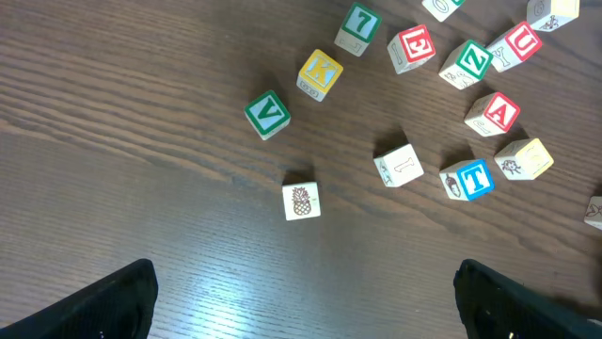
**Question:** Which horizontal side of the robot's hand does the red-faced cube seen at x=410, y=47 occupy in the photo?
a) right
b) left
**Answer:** a

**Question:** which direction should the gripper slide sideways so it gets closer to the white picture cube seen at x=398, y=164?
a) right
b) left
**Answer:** a

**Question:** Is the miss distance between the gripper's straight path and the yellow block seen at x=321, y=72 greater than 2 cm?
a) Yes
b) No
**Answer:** a

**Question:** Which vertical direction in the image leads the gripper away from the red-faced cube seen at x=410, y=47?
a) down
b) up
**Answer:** a

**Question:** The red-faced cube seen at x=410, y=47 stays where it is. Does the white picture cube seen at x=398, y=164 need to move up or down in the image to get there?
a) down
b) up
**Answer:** b

